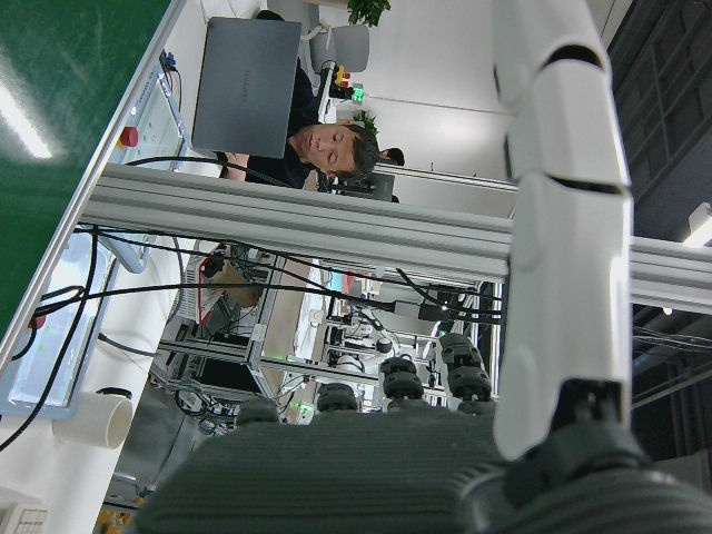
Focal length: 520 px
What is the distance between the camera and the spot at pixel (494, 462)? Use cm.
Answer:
9.1
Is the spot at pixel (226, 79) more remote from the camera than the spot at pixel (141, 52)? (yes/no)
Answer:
Yes
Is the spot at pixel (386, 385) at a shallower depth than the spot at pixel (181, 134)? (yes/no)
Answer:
Yes
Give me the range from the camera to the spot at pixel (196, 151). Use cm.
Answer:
123.6
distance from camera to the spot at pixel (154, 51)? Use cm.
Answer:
43.4
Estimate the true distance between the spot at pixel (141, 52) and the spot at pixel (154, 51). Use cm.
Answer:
2.1
